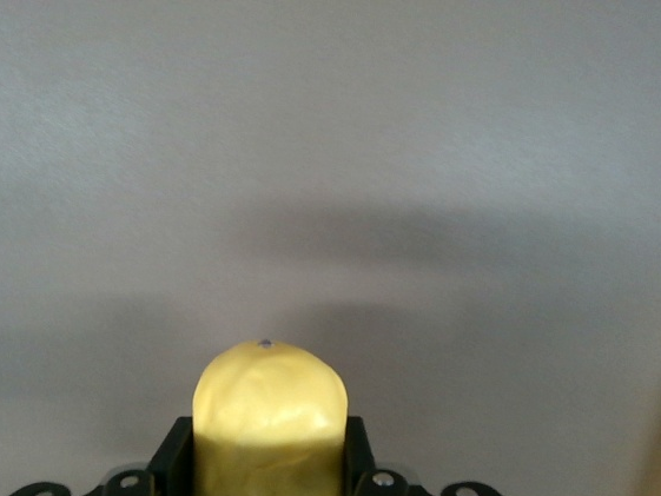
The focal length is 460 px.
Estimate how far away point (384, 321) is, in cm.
25.5
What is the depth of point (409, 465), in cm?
27.5
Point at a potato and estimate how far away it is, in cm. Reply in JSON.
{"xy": [265, 455], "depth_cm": 12.8}
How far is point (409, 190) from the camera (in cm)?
24.2
